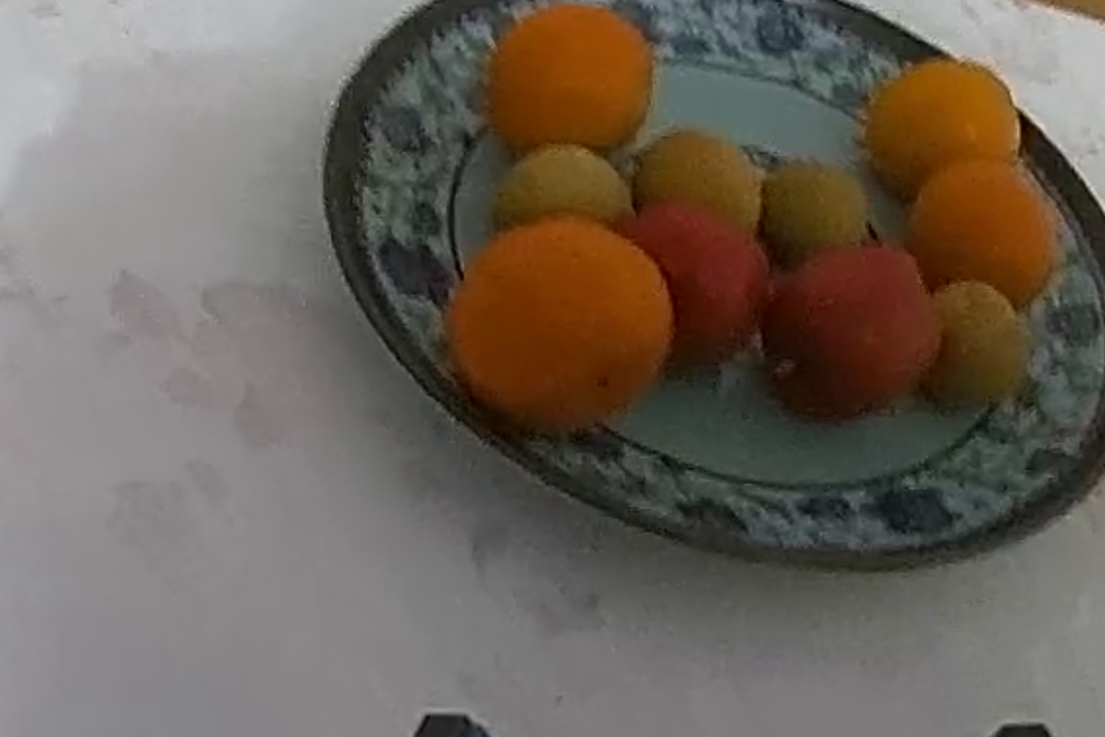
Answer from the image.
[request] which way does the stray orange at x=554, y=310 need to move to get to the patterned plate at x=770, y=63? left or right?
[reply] Right
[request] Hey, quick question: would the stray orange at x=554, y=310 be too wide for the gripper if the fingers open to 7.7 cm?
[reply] No
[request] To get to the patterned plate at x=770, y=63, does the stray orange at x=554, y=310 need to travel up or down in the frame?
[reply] Up
